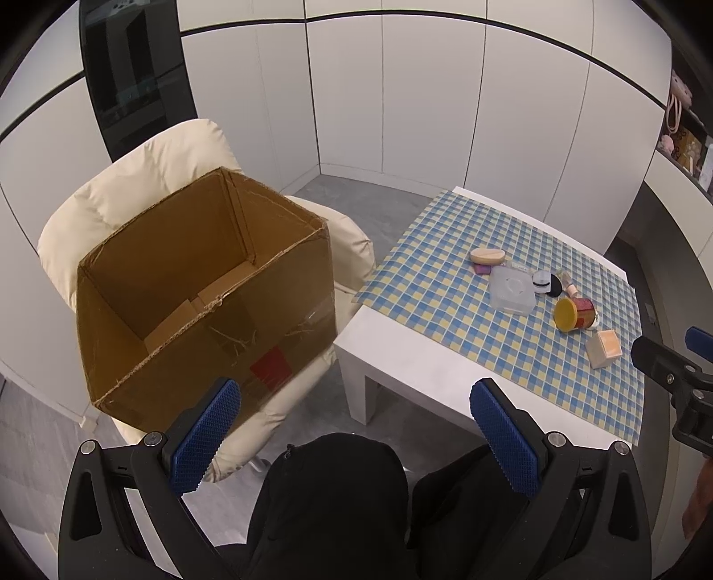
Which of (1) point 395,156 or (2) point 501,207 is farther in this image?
(1) point 395,156

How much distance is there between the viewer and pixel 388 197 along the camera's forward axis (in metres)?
1.429

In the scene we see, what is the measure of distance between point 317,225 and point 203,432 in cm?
24.8

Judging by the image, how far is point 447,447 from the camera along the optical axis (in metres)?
0.675

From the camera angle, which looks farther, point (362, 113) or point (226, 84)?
point (362, 113)

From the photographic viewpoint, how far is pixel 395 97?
3.477ft

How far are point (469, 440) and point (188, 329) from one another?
0.779 metres

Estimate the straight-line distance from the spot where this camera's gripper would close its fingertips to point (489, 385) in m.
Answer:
0.064

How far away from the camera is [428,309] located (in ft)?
1.351

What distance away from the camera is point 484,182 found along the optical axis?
1.187m

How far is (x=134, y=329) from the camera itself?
1.282 ft

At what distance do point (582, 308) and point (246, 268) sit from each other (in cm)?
63.3

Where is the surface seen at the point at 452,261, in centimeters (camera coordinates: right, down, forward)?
(17.9, -7.5, 47.6)

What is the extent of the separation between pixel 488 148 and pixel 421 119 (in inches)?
14.00

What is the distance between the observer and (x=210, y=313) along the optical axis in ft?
0.669

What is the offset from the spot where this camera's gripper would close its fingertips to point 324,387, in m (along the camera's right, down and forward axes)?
(-0.092, 0.227, 0.679)

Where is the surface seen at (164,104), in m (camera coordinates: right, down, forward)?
(-1.377, -1.434, 1.216)

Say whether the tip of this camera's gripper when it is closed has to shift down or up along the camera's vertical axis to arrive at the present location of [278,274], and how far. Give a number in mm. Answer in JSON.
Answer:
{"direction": "up", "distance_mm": 61}

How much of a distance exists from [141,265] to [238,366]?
0.904ft

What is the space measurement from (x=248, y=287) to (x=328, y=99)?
4.851 feet

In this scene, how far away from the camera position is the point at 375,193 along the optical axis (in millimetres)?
1461

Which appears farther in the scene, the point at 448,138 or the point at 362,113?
the point at 362,113

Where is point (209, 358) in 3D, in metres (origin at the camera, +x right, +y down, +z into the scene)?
(-0.137, 0.053, 0.229)

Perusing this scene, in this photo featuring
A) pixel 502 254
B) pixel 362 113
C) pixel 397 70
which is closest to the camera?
pixel 502 254

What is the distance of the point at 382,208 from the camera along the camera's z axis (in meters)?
1.365

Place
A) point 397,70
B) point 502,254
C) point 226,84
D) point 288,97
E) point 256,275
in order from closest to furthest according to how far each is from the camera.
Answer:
1. point 256,275
2. point 502,254
3. point 226,84
4. point 397,70
5. point 288,97

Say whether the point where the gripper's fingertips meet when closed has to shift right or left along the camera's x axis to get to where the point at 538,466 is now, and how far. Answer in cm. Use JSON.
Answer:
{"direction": "right", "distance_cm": 5.2}
